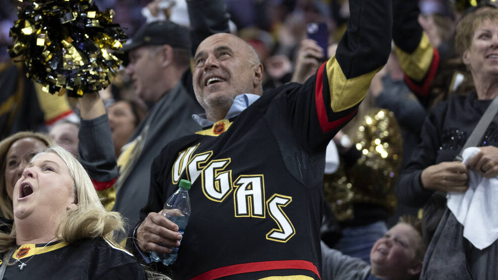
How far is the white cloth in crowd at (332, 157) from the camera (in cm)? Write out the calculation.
Edges: (332, 139), (329, 174)
Real size ~ 18.7 cm
Size in pixels = sqrt((332 - 329)**2 + (174 - 139)**2) = 35 px
Focal length ~ 1460 px
Distance = focal length * real size / size in pixels = 1460 * 18.7 / 35 = 780.1 cm
